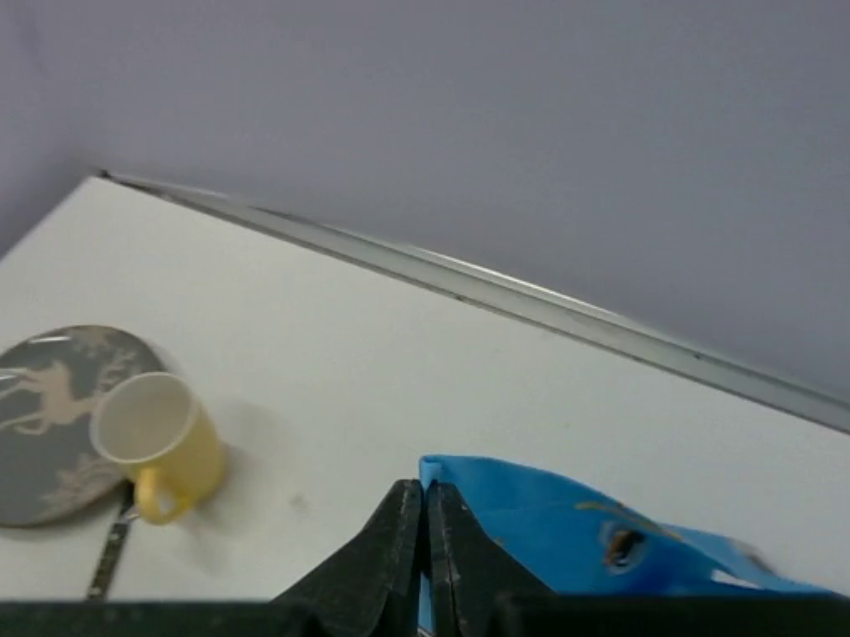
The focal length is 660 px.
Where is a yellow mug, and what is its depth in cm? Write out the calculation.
Location: (151, 426)
Edges: (119, 385), (199, 499)
Size in pixels = sqrt((199 - 119)^2 + (499 - 385)^2) = 139 px
Real size: about 11.1 cm
Depth = focal length * real size / size in pixels = 660 * 11.1 / 139 = 52.7 cm
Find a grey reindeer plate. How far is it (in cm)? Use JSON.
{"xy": [17, 465], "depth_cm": 58.9}
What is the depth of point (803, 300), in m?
0.526
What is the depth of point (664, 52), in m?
0.420
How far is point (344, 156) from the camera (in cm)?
64.4
